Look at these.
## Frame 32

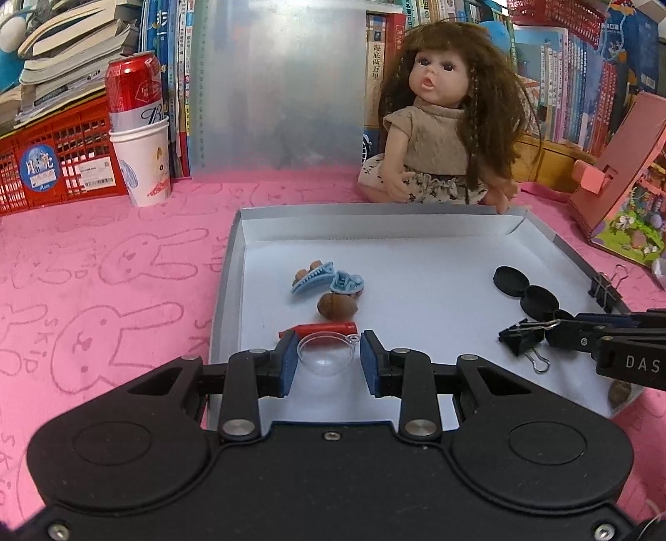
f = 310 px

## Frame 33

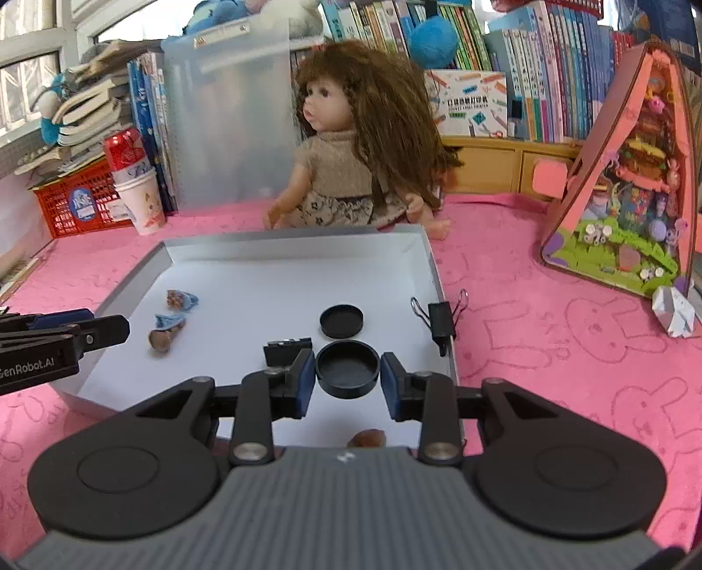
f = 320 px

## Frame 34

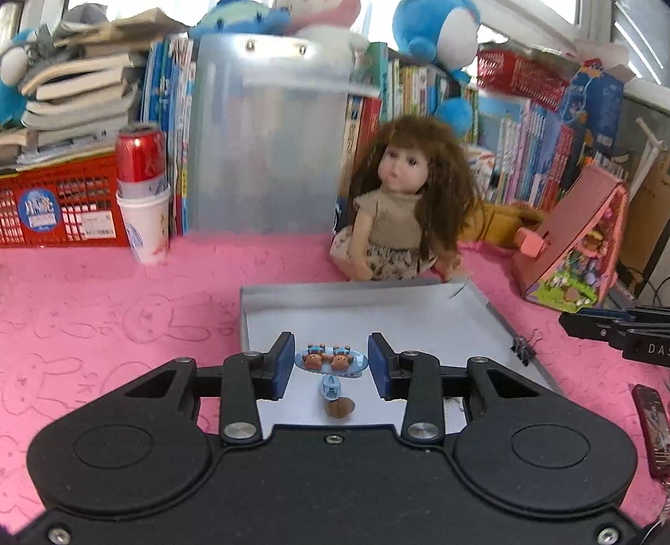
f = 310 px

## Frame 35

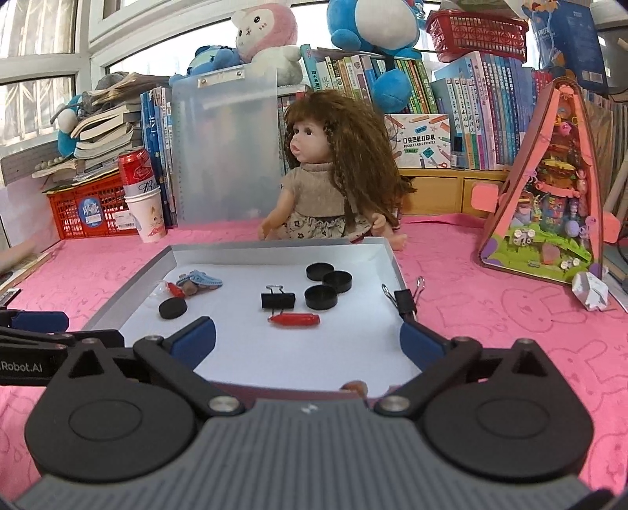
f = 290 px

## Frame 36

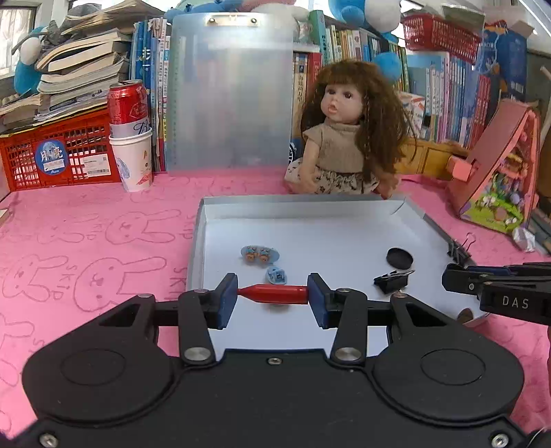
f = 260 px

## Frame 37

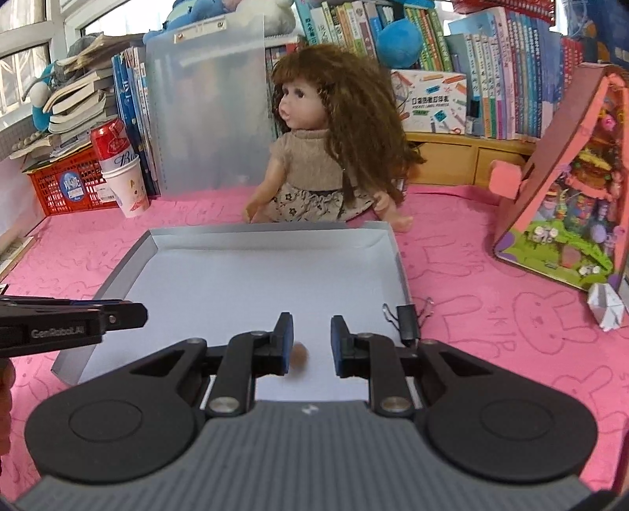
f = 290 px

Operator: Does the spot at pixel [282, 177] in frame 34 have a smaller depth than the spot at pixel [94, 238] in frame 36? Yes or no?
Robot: No.
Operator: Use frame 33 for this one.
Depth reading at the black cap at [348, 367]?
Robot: Around 0.155 meters.
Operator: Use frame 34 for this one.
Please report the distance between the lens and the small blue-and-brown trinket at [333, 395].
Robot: Around 0.244 meters.
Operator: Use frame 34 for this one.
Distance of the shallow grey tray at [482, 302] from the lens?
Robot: Around 0.380 meters.
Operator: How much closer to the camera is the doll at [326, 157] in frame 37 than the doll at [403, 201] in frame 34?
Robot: 0.064 meters.
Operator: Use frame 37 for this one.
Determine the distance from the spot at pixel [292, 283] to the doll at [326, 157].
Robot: Around 0.162 meters.
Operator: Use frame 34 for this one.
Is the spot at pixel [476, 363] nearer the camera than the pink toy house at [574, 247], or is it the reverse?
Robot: The spot at pixel [476, 363].
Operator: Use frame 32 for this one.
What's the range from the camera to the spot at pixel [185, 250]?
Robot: Around 0.254 meters.
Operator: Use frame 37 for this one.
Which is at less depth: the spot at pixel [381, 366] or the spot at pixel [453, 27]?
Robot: The spot at pixel [381, 366].
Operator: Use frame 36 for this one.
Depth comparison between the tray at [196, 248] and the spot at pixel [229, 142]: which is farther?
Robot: The spot at pixel [229, 142].
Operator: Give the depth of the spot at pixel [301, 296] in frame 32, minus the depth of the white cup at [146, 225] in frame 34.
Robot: -0.137 meters.
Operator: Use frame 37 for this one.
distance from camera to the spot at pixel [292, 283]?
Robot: Around 0.290 meters.
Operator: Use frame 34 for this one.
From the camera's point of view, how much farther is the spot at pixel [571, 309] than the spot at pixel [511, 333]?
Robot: Around 0.100 meters.
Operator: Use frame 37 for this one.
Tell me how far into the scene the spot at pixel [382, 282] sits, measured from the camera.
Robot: Around 0.279 meters.
